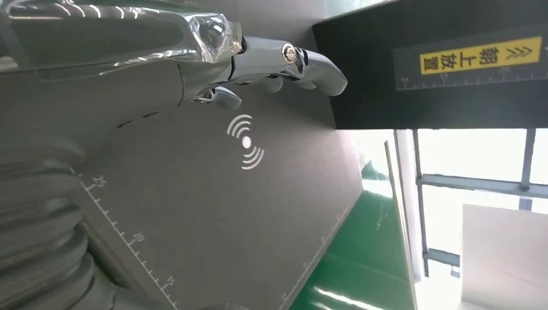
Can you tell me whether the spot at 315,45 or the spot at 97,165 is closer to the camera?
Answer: The spot at 97,165.
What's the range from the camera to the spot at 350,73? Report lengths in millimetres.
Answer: 312 mm.
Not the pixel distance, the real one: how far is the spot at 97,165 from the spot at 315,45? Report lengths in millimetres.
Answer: 261 mm.
